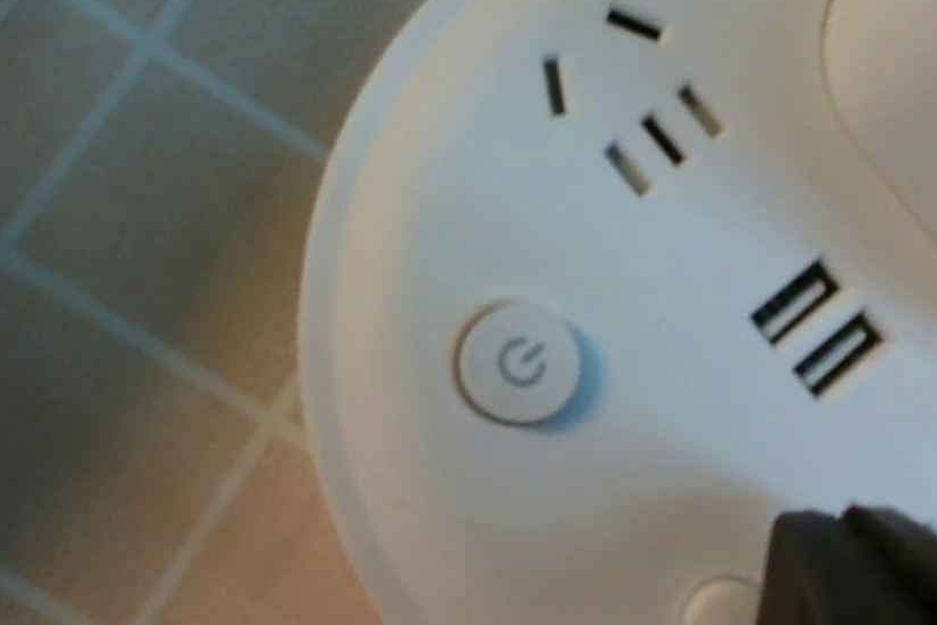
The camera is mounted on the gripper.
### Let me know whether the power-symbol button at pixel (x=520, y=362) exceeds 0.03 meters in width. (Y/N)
N.

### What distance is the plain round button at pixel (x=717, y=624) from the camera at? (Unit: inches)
5.0 inches.

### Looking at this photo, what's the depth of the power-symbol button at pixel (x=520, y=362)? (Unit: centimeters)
12.6 centimeters.

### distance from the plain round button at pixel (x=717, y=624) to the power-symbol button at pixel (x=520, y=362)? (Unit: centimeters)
4.0 centimeters.

